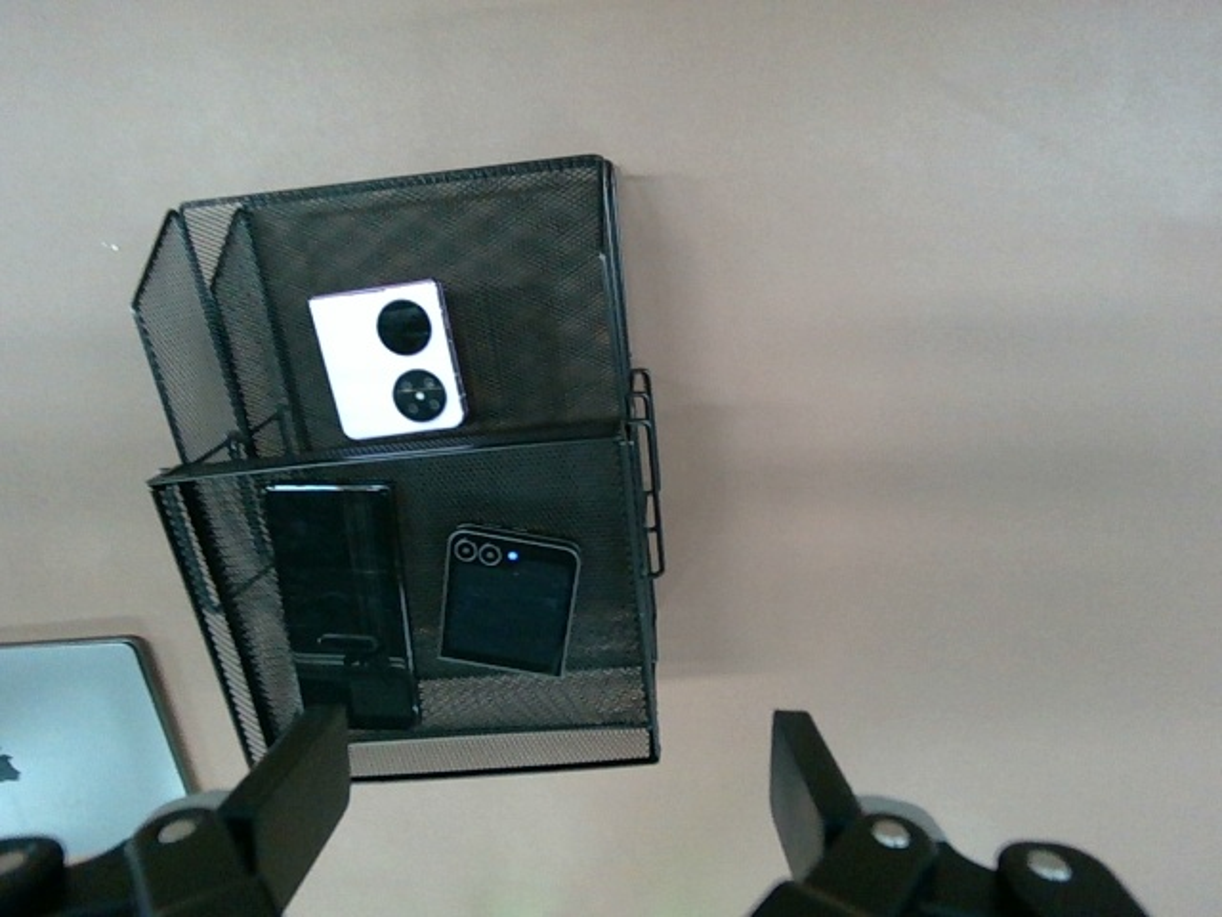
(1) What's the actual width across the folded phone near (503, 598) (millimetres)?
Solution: 71 mm
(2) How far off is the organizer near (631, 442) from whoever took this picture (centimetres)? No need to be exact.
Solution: 37 cm
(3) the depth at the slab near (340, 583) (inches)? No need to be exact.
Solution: 16 in
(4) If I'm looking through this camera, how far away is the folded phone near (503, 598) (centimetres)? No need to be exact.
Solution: 41 cm
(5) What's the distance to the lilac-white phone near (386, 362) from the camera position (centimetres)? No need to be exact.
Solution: 43 cm
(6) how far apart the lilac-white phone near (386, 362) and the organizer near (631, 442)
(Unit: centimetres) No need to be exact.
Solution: 16 cm
